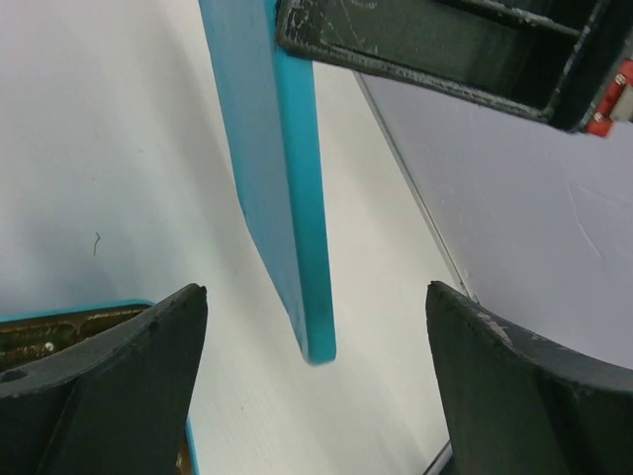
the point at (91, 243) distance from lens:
29.2cm.
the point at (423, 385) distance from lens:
44.4cm.
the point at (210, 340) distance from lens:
32.1cm.
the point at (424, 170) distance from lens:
62.5cm.
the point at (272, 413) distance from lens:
33.3cm.
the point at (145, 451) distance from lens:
9.5cm.
